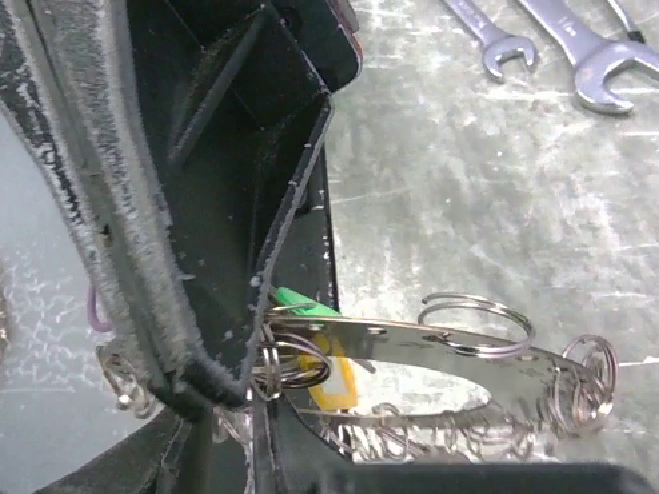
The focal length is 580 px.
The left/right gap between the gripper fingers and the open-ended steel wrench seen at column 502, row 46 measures one hundred seventy-five millimetres to the right.
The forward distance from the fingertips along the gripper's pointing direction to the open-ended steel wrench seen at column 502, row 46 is three hundred nineteen millimetres.
